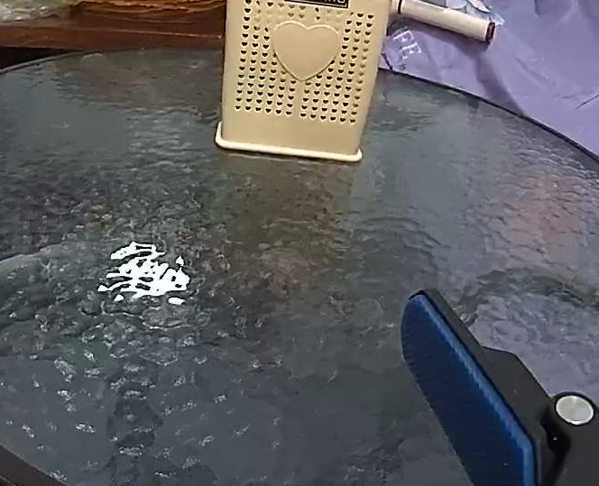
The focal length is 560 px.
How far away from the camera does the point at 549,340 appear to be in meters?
0.321

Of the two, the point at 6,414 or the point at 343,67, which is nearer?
the point at 6,414

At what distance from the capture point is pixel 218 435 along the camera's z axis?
230mm

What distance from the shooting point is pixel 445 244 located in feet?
1.317

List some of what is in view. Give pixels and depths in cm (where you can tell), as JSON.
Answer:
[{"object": "round pebbled-glass counter", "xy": [500, 253]}, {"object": "cream perforated caddy", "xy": [303, 75], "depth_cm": 45.0}]

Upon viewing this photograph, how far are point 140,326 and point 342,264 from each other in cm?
13.8

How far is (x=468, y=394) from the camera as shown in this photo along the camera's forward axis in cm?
9.3

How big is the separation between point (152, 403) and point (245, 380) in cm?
4.6

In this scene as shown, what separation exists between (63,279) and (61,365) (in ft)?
0.226

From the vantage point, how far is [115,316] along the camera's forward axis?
0.918ft

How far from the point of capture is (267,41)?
1.418 feet

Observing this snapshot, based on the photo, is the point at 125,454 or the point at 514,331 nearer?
the point at 125,454

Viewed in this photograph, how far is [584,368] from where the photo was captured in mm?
302

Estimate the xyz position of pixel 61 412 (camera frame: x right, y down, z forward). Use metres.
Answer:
(-0.099, 0.078, 0.219)

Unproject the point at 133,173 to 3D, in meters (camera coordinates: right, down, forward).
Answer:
(-0.129, -0.053, 0.415)

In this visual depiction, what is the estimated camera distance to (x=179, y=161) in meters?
0.450

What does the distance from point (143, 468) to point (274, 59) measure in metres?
0.342

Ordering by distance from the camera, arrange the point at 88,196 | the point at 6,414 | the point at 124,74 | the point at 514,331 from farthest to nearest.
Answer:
the point at 124,74 → the point at 88,196 → the point at 514,331 → the point at 6,414
